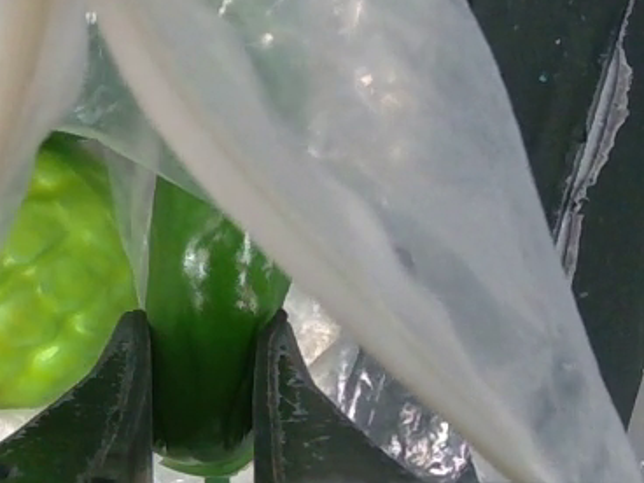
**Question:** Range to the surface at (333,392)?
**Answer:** 0.292 m

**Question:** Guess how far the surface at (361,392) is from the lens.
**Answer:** 0.296 m

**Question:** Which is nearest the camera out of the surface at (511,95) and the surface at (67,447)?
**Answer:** the surface at (67,447)

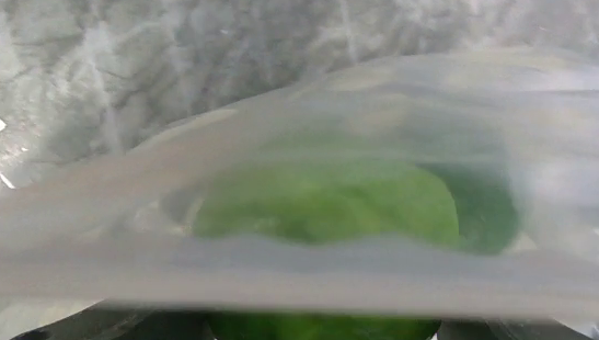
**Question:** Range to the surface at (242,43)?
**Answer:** 0.198 m

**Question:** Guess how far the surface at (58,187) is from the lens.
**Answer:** 0.179 m

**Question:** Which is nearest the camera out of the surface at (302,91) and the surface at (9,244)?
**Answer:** the surface at (9,244)

